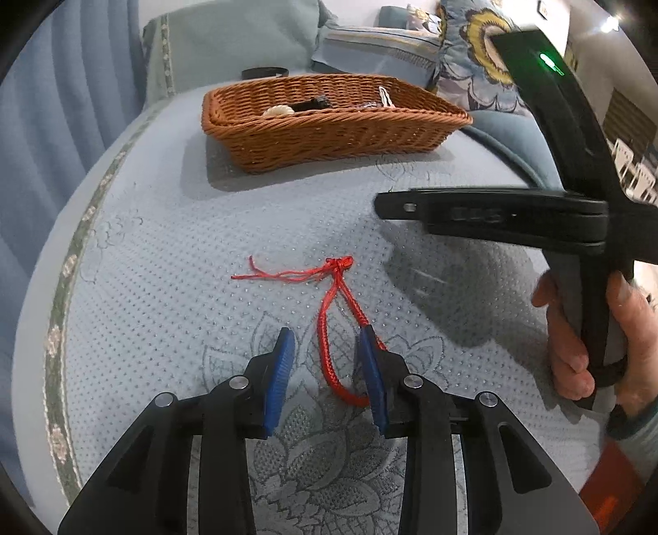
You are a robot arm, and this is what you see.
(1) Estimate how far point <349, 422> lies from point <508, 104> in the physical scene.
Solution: 24.8 inches
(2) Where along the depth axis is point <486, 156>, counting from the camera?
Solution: 12.7 inches
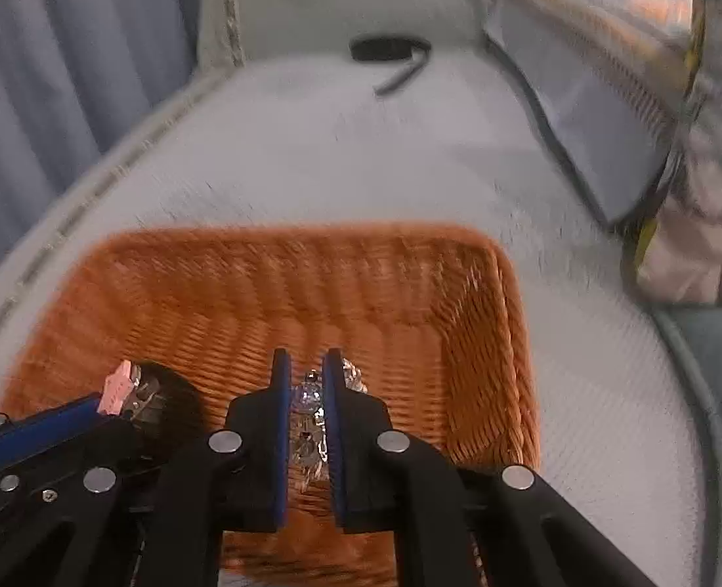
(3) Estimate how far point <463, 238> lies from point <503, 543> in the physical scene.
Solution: 7.4 inches
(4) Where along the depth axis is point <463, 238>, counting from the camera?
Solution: 9.0 inches
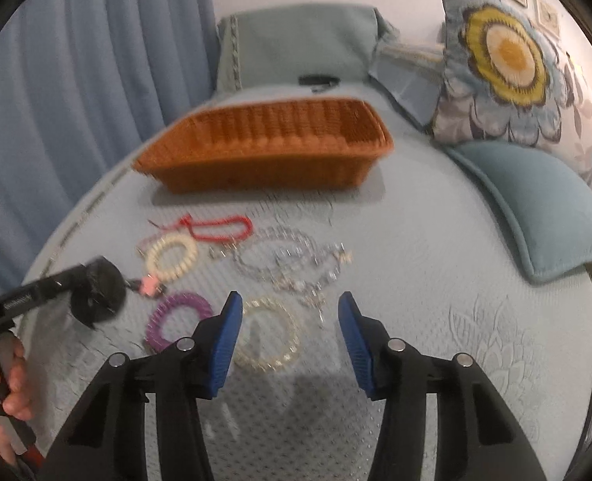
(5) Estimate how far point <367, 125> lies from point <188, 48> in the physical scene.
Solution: 42.5 inches
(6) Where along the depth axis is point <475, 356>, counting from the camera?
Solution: 4.9 inches
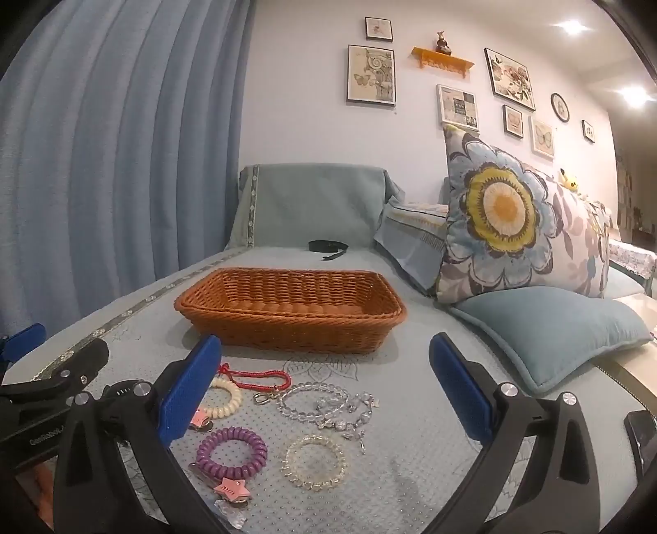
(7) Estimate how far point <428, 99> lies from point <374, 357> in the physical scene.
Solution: 64.2 inches
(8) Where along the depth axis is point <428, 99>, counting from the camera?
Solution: 49.6 inches
